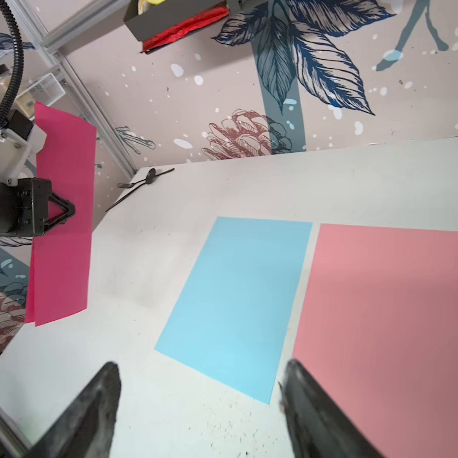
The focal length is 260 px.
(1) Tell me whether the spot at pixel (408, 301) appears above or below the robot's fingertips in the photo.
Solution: In the photo, the spot at pixel (408, 301) is above the robot's fingertips.
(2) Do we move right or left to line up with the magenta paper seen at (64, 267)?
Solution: Confirmed: left.
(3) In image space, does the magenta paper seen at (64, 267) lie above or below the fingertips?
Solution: In the image, the magenta paper seen at (64, 267) is above the fingertips.
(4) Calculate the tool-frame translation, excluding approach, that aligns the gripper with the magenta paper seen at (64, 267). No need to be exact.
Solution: You'd move 0.21m left and 0.13m down.
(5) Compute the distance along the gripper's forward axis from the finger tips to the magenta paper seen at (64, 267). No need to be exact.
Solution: Around 0.25m to go.
